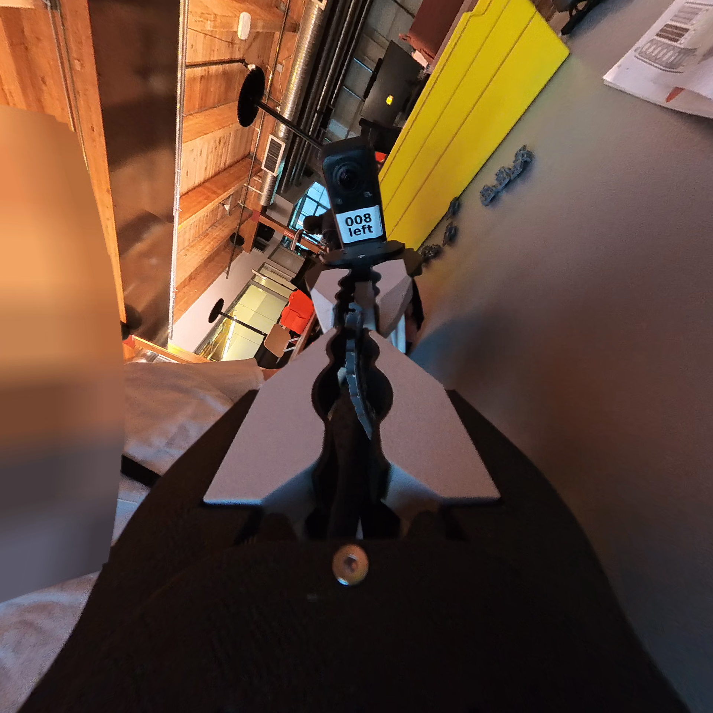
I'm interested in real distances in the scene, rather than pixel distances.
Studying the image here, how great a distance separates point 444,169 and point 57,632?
575 millimetres

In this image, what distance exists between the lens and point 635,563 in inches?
3.37

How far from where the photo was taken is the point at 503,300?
0.20 metres

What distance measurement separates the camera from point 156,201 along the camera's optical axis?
3.49 metres

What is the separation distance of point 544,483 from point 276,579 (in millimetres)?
59

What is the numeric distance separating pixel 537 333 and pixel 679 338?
6.2cm

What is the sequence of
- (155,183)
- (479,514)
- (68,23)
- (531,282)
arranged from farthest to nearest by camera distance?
(155,183) → (68,23) → (531,282) → (479,514)

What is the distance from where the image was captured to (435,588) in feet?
0.15

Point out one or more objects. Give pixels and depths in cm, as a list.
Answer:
- yellow box (463, 127): 34.1 cm

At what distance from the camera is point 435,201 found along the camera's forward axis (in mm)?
407

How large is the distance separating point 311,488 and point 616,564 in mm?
95

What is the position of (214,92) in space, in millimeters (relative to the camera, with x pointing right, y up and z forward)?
(-2039, 3778, 4283)

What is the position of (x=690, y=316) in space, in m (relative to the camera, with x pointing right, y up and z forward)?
(0.113, 0.013, 0.101)

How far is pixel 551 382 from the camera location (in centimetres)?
13.8

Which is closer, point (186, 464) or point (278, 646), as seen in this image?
point (278, 646)

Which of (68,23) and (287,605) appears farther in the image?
(68,23)

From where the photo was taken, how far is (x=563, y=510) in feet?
0.20

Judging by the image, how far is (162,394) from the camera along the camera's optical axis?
377mm
